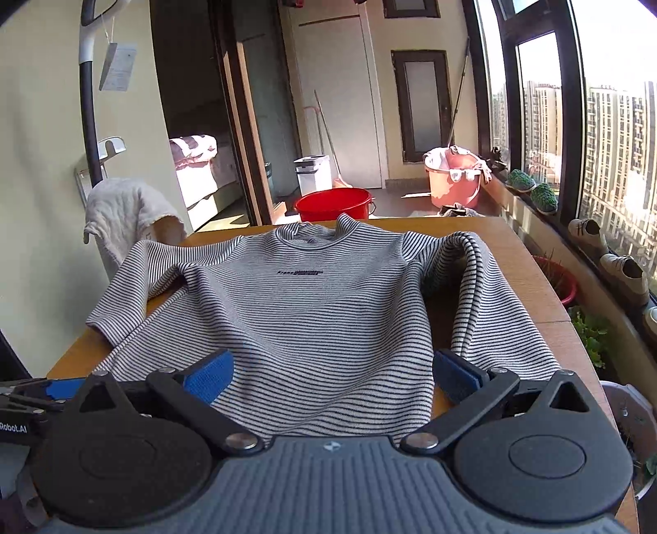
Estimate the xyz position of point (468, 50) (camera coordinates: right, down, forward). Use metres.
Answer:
(1.070, -1.813, 1.737)

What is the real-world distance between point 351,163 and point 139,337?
2395mm

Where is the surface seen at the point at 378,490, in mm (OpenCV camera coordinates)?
(8, 38, 46)

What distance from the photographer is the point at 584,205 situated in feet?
3.043

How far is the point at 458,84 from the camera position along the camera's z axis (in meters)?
1.931

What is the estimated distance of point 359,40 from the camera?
1868mm

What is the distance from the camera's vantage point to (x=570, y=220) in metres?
1.008

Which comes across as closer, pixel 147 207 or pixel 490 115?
pixel 147 207

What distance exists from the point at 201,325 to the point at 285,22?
2.678 m

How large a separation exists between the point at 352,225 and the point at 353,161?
7.210 feet

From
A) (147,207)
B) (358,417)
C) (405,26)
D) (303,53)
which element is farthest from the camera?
(303,53)

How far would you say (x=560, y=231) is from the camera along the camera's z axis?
1008 mm

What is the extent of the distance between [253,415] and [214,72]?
1.890 m

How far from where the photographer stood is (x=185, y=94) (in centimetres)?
151.8

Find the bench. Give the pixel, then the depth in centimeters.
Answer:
(525, 263), 33.3 centimeters

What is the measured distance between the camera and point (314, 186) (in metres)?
2.030

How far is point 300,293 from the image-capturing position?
0.330m

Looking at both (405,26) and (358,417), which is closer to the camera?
(358,417)
